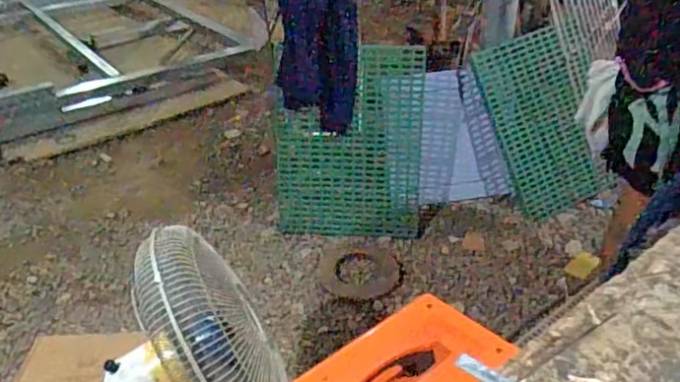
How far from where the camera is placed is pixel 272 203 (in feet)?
6.659

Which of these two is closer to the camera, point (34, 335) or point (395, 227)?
point (34, 335)

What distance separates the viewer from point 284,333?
154.5 centimetres

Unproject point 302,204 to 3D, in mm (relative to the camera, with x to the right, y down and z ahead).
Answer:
(-122, 43, 1885)

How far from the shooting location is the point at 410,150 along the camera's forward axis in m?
1.842

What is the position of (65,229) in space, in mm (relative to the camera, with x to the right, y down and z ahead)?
(-916, 130, 1955)

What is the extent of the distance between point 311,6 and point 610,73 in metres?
0.907

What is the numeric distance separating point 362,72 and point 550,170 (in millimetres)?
690

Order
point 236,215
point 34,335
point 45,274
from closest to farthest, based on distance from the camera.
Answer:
point 34,335 < point 45,274 < point 236,215

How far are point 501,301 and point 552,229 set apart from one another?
0.353 meters

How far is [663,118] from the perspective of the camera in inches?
42.09

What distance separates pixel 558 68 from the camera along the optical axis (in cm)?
185.8

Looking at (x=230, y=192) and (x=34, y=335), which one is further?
(x=230, y=192)

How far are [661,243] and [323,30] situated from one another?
1.341 m

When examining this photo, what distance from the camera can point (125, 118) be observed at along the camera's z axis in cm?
258.7

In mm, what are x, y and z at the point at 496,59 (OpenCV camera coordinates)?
(501, -422, 1879)

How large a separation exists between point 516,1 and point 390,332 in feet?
4.556

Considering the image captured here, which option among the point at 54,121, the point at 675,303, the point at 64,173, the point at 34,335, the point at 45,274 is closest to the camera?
the point at 675,303

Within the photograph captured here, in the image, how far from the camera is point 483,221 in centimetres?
186.7

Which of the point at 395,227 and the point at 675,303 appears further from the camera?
the point at 395,227

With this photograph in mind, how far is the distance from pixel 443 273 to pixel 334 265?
32.5cm

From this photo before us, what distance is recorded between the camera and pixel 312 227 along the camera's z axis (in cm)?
188.0

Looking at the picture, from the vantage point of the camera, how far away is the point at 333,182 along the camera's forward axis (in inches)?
73.33
